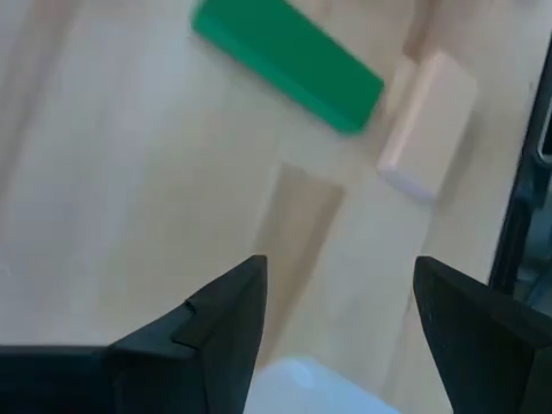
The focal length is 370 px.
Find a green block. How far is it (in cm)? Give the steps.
Location: (288, 63)
Edges: (269, 83), (311, 22)
Span in pixels = √((311 − 269)² + (83 − 22)²) = 74 px
Real span ≈ 2.8 cm
Depth = focal length × real span / span in pixels = 370 × 2.8 / 74 = 14.0 cm
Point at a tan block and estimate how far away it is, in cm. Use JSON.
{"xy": [426, 127], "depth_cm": 16.7}
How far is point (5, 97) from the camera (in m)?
0.12
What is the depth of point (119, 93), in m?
0.13
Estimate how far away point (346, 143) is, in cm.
16.6
